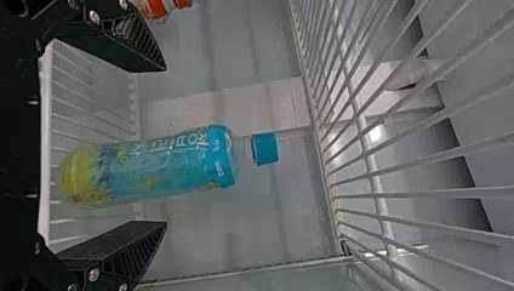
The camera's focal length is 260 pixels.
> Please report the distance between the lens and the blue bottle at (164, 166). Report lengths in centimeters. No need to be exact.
24 centimeters
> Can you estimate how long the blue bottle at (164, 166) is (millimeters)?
164 millimeters
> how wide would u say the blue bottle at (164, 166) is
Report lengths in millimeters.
52 millimeters
